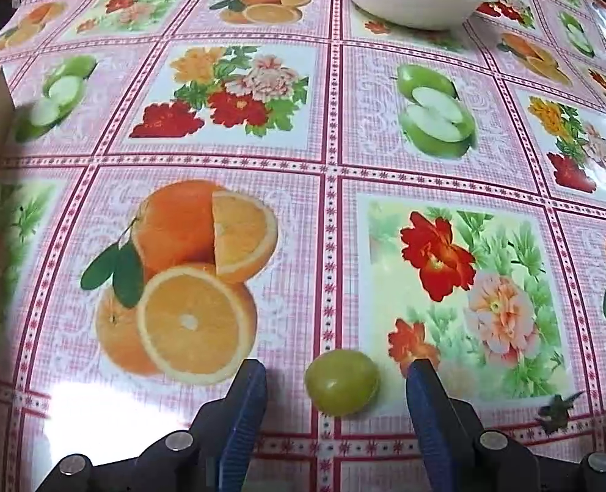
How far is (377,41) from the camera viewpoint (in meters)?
0.243

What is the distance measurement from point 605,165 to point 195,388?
0.293 m

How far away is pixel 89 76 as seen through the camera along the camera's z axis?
21.1 cm

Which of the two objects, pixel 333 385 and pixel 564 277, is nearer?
pixel 333 385

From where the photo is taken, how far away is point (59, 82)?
209mm

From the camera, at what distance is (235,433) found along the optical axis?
0.269 feet

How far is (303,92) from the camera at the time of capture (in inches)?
8.07

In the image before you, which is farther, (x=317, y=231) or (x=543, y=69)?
(x=543, y=69)

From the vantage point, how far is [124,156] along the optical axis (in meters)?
0.175

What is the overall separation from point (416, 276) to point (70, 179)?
6.90 inches

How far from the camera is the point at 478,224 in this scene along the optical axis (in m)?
0.167

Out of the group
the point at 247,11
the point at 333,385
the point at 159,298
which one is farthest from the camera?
the point at 247,11

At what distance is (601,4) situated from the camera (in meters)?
0.369

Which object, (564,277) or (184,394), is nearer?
(184,394)

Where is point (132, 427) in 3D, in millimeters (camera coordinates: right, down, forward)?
(-61, 62, 112)

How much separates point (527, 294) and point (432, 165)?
8.1 centimetres

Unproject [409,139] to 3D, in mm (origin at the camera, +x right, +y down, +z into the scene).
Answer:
(56, -58, 192)

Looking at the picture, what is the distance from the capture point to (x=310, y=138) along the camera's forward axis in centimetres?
18.6

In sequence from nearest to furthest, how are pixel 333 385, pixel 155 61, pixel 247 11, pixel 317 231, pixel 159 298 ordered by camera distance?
pixel 333 385 < pixel 159 298 < pixel 317 231 < pixel 155 61 < pixel 247 11

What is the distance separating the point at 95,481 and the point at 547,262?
19.9cm

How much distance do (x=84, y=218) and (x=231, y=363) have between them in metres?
0.098

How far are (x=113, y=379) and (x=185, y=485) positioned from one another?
7.1 cm

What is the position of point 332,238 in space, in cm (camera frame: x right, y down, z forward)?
(1.2, -0.3, 15.7)
